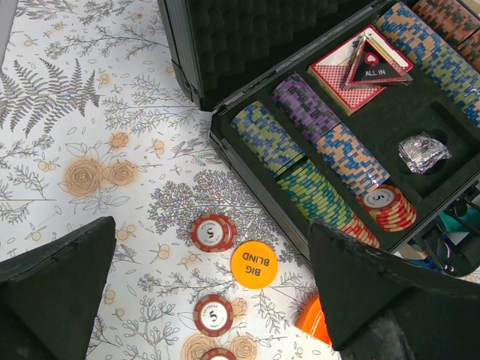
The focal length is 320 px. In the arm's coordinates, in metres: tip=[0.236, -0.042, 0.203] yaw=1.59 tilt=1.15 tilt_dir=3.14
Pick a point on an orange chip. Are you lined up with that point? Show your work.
Orange chip: pixel (255, 262)
Spot straight below the gripper: (202, 251)
Error right in the picture ≈ 0.055 m
Error up in the picture ≈ -0.010 m
Picture right, in the arm's axes = (cos(yaw), sin(yaw)) = (cos(1.59), sin(1.59)) = (-0.019, 1.000)
Picture up, in the arm's axes = (-sin(yaw), cos(yaw)) = (-1.000, -0.019)
Move = error right · picture right + error up · picture up = 0.055 · (-0.019, 1.000) + (-0.010) · (-1.000, -0.019) = (0.009, 0.055) m
New position = tip + move = (0.236, -0.042) + (0.009, 0.055) = (0.245, 0.013) m
Distance to move = √(0.009² + 0.055²) = 0.056 m
Lined up (within 0.02 m)? 0.056 ≥ 0.02, so no
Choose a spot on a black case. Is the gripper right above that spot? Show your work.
Black case: pixel (241, 43)
Spot straight below the gripper: (202, 251)
Error right in the picture ≈ 0.034 m
Error up in the picture ≈ 0.185 m
Picture right, in the arm's axes = (cos(yaw), sin(yaw)) = (cos(1.59), sin(1.59)) = (-0.019, 1.000)
Picture up, in the arm's axes = (-sin(yaw), cos(yaw)) = (-1.000, -0.019)
Move = error right · picture right + error up · picture up = 0.034 · (-0.019, 1.000) + 0.185 · (-1.000, -0.019) = (-0.186, 0.030) m
New position = tip + move = (0.236, -0.042) + (-0.186, 0.030) = (0.050, -0.012) m
Distance to move = √((-0.186)² + 0.030²) = 0.188 m
Lined up (within 0.02 m)? 0.188 ≥ 0.02, so no
